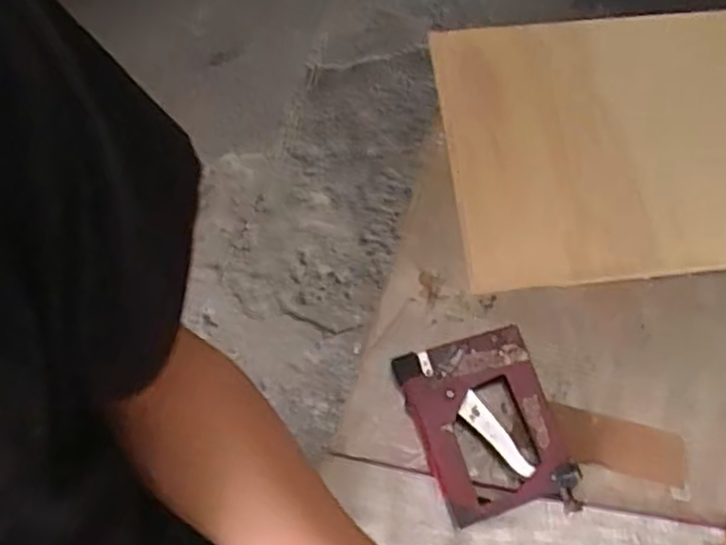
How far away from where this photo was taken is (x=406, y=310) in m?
0.716

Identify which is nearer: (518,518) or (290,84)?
(518,518)

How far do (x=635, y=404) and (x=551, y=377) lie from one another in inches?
3.24

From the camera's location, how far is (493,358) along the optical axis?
2.171 feet

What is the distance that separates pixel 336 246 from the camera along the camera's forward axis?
1555 millimetres

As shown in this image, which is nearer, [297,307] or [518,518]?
[518,518]

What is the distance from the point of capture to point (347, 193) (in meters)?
1.617

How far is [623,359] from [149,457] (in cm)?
45.1

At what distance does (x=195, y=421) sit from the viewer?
42.5 centimetres

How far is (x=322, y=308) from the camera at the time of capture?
152.0 centimetres

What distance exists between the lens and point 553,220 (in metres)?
0.841

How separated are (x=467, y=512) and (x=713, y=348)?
28.8cm

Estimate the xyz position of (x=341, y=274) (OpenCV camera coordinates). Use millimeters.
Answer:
(-45, 4, 1525)

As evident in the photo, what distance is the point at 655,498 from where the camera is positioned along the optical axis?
620mm

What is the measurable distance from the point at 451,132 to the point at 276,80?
1.092 m

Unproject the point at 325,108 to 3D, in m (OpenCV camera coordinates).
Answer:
(-0.096, -0.424, 1.819)

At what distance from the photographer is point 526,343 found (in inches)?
26.82

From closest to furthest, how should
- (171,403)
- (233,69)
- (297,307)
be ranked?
1. (171,403)
2. (297,307)
3. (233,69)

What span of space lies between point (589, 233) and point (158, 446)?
0.578 meters

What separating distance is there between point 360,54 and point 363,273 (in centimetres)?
64.6

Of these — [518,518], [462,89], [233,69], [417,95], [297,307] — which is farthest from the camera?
[233,69]

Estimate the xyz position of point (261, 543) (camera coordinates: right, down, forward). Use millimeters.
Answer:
(-60, 163, 440)

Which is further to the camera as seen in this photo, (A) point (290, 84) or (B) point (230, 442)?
(A) point (290, 84)
